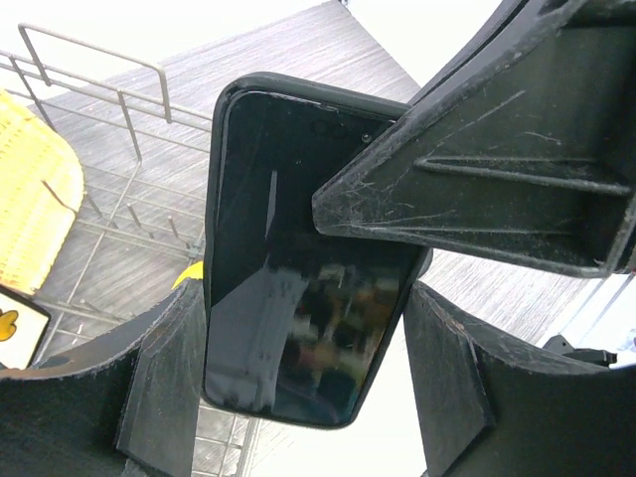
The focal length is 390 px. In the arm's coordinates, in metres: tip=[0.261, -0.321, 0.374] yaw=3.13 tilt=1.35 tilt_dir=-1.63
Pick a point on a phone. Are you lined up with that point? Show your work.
Phone: at (298, 258)
Where the gripper would land if lowered vertically: (310, 288)
Offset right in the image ≈ -0.008 m
Offset up in the image ≈ 0.004 m
Image right, in the arm's axes = (cos(yaw), sin(yaw)) = (cos(3.13), sin(3.13)) = (-1.000, 0.012)
Image up, in the arm's axes = (-sin(yaw), cos(yaw)) = (-0.012, -1.000)
Move = offset right * image right + offset up * image up = -0.008 * (-1.000, 0.012) + 0.004 * (-0.012, -1.000) = (0.008, -0.004) m
Goal = tip + move = (0.261, -0.321) + (0.008, -0.004) = (0.269, -0.325) m
Distance to move = sqrt(0.008^2 + (-0.004)^2) = 0.009 m
Lined up (within 0.02 m)? 0.009 < 0.02, so yes
